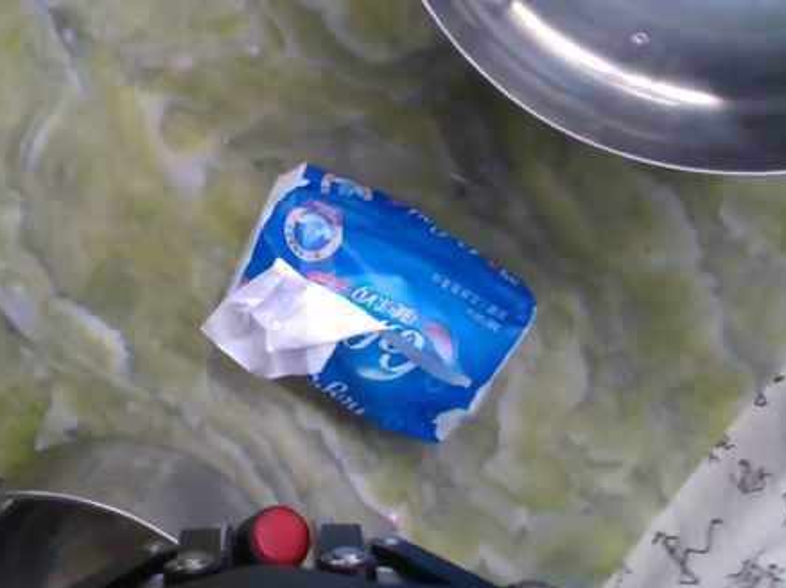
Operator: Camera distance of the blue-and-white tissue pack?
A: 82.0 centimeters B: 327.6 centimeters C: 163.9 centimeters D: 41.0 centimeters
Robot: D
Operator: Camera distance of the pot located at 24,535?
A: 130.8 centimeters B: 80.0 centimeters C: 49.0 centimeters
Robot: C
Operator: The blue-and-white tissue pack width?
A: 14.0 centimeters B: 9.1 centimeters
Robot: A
Operator: What's the distance between the blue-and-white tissue pack located at 368,307 and the pot located at 24,535?
A: 138.0 centimeters B: 78.5 centimeters C: 25.4 centimeters D: 44.7 centimeters
Robot: C
